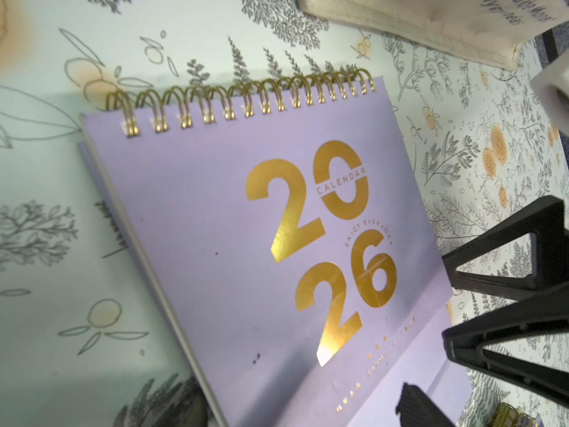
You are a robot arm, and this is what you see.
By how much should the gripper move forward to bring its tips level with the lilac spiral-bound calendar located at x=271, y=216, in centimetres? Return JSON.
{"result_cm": 3.6}
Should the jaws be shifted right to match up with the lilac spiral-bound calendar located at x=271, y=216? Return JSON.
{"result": false}
